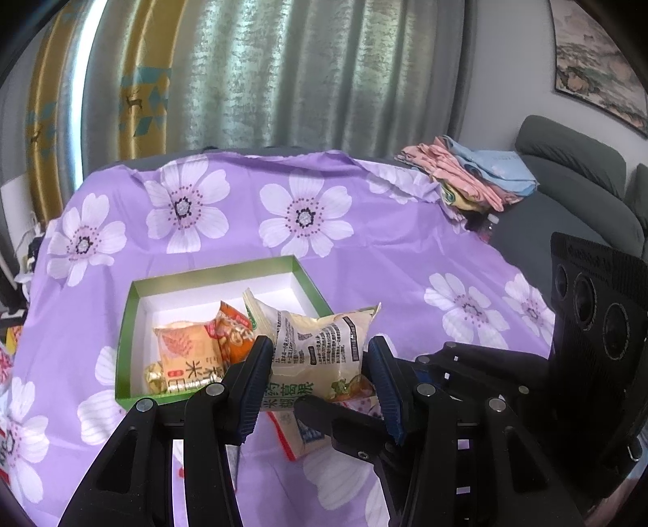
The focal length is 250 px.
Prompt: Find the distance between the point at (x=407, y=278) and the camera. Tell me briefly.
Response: Roughly 50.1 centimeters from the viewpoint.

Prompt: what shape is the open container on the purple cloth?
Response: rectangular

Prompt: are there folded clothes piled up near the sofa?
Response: yes, a small pile

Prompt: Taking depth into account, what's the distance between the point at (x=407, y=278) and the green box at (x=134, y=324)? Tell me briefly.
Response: approx 49.9 centimeters

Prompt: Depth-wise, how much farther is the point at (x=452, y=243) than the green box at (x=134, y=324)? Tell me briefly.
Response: It's 42.8 centimeters farther away.

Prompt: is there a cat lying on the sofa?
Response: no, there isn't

